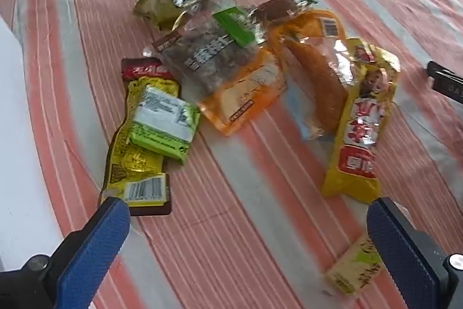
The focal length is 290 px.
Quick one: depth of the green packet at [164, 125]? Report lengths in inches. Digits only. 9.4
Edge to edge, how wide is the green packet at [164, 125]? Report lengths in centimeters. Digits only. 5.4
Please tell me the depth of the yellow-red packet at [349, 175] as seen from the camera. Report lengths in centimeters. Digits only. 22.4
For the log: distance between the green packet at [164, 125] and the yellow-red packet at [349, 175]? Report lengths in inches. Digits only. 6.2
